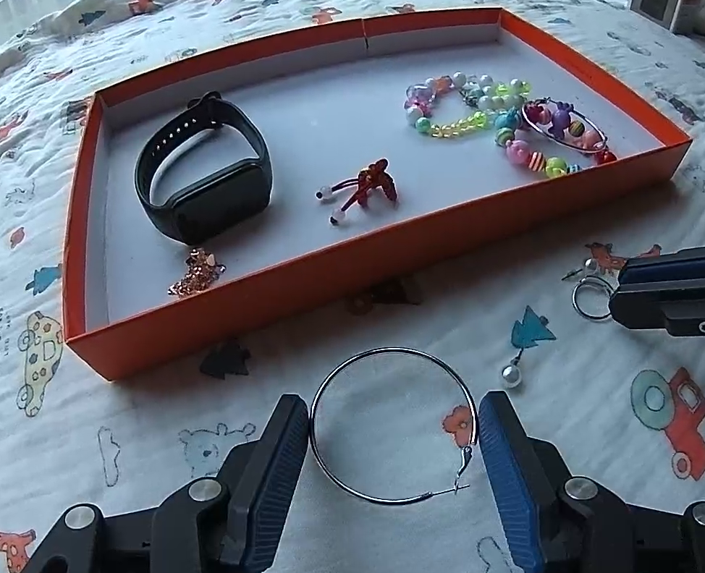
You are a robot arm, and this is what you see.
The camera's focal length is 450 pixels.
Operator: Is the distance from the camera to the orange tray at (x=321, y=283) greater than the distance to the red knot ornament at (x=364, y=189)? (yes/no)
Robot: no
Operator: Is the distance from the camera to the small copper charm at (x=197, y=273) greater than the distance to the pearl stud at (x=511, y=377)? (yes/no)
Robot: yes
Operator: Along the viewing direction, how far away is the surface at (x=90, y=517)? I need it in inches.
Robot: 2.7 in
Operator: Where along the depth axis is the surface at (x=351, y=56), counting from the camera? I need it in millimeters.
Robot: 280 mm
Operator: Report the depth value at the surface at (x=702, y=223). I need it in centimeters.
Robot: 18.4 cm
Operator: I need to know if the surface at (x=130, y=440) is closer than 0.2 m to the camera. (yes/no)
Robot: yes
